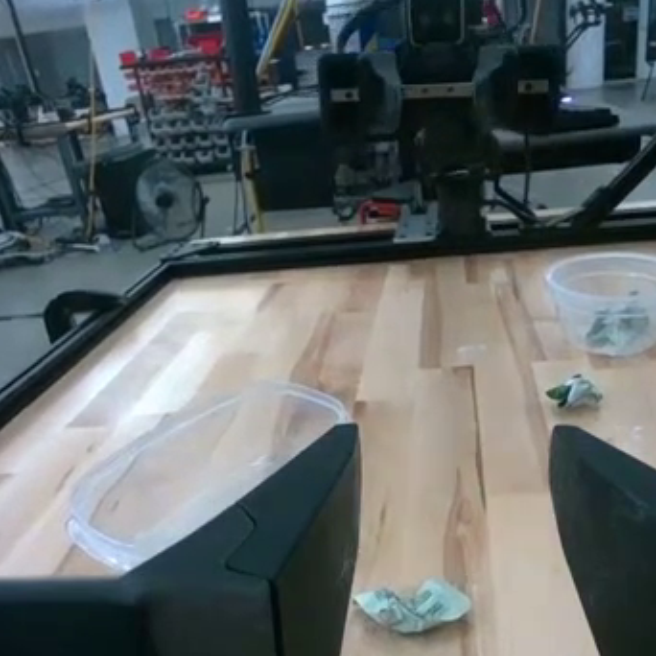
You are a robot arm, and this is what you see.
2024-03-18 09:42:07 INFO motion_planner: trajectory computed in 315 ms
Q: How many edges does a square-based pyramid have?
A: Eight edges
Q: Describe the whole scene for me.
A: A black two-fingered gripper reaches over a wooden tabletop that holds clear plastic containers and crumpled bits of pale, greenish paper-like material. Behind the table is a workshop-like room with a fan, racks of bins and various equipment.
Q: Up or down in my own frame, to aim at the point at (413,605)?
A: down
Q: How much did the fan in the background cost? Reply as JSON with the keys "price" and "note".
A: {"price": null, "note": "The price can't be told from the photo."}
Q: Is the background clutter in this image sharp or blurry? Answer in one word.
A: Blurry
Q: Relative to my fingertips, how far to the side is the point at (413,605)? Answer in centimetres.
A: left: 0.5cm
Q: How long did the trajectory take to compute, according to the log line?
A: 315 ms
